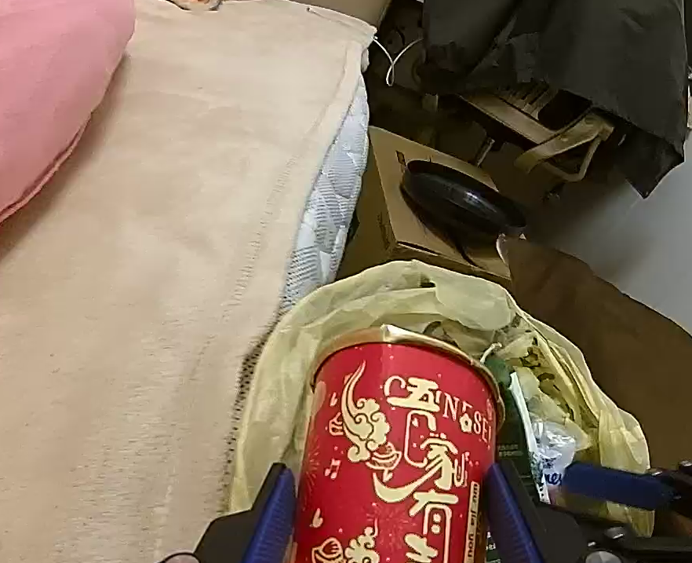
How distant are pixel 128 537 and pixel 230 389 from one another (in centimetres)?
6.5

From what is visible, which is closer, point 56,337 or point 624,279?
point 56,337

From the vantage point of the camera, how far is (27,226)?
203 millimetres

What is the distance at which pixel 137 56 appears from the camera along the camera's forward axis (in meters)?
0.42

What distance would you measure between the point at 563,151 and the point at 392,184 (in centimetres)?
44.1

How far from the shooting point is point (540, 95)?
1.00 meters

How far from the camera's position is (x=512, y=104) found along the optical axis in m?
1.02

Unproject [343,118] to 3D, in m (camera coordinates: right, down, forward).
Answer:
(-0.005, -0.161, 0.457)

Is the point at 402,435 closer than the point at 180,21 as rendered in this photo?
Yes

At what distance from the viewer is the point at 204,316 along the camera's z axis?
202 millimetres

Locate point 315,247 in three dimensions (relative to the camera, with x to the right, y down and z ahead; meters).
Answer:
(-0.019, -0.022, 0.306)

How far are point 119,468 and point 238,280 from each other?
111 mm

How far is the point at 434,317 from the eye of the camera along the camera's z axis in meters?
0.23

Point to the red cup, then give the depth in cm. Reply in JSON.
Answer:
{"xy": [393, 525], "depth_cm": 9.0}

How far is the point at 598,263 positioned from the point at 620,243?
0.12 m

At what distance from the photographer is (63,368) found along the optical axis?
15.7 centimetres

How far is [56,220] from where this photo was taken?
214 mm

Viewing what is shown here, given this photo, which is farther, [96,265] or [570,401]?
[570,401]
